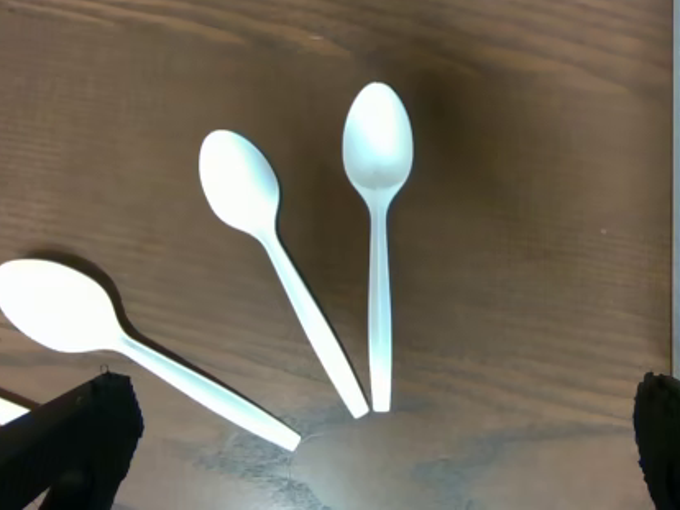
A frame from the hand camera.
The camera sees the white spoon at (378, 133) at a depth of 28.5 cm.
